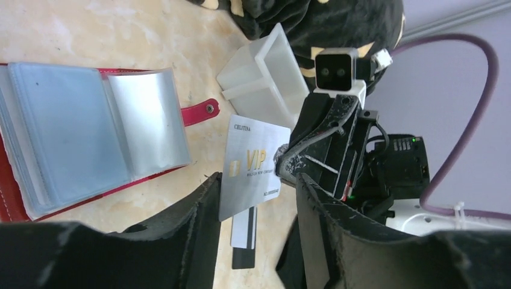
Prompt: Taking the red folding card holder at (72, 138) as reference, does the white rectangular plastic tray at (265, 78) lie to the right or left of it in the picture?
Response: right

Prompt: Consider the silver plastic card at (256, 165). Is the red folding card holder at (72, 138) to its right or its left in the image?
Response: left

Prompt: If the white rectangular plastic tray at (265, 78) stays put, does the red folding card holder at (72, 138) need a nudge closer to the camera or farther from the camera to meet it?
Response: farther

